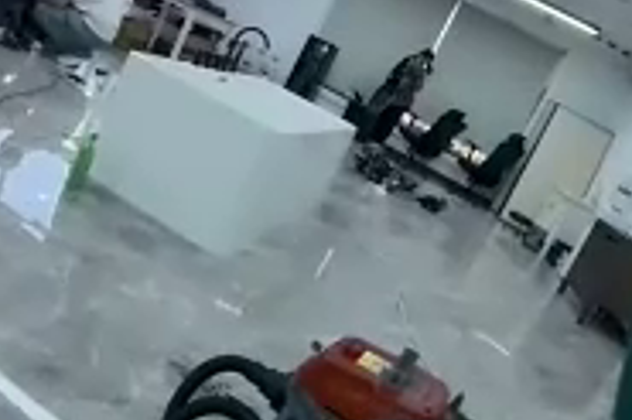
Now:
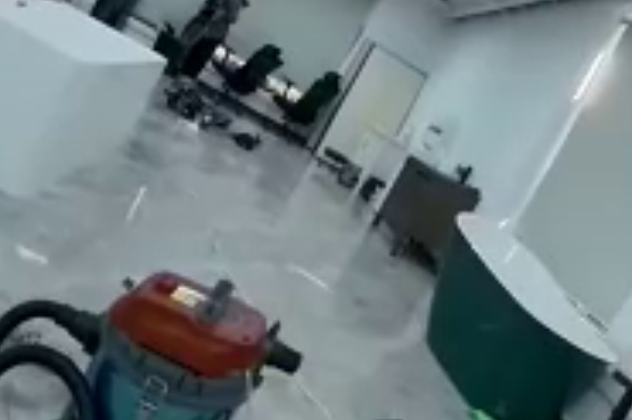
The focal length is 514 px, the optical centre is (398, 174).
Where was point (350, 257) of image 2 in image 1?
[534, 324]
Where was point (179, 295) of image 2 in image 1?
[365, 361]
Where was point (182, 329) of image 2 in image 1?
[366, 395]
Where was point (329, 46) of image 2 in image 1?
[513, 108]
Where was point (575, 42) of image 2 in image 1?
out of view
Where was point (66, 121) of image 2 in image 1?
[264, 186]
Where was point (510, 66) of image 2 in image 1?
out of view
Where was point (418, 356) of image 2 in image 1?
out of view
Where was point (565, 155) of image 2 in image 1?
out of view
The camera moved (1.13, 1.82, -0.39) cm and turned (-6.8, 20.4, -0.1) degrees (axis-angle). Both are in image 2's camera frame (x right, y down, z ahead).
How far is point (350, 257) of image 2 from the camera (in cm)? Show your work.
Same point in image 1: (534, 324)
Lens distortion: too large to triangulate
Depth by eye ≈ 335.8 cm
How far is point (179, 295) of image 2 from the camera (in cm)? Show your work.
Same point in image 1: (365, 361)
Lens distortion: too large to triangulate
Depth by eye ≈ 90.2 cm
